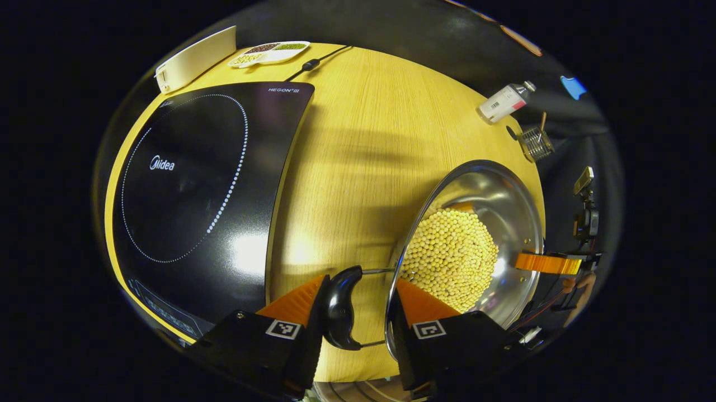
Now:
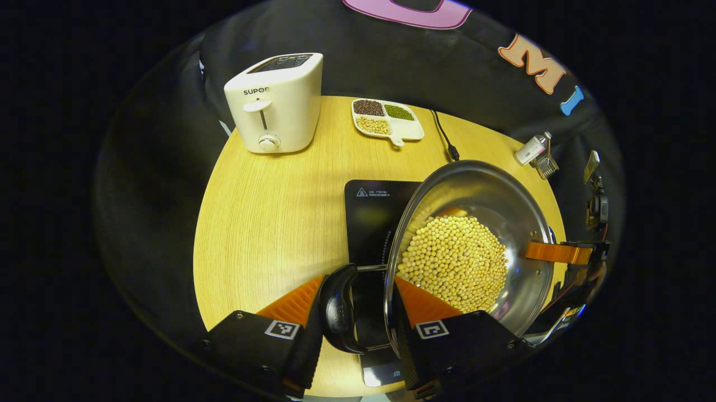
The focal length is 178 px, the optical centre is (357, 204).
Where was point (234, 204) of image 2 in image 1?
hidden
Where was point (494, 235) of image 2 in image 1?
[490, 235]
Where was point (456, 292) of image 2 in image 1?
[445, 287]
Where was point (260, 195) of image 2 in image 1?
hidden
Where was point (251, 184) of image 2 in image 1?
hidden
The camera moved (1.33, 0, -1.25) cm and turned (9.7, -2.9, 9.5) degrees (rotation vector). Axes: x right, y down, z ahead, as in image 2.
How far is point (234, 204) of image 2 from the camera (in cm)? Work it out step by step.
In image 1: hidden, so can't triangulate
Estimated depth ~ 21.4 cm
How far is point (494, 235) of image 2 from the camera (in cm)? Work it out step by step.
In image 1: (490, 235)
Lens distortion: too large to triangulate
Estimated depth ~ 19.0 cm
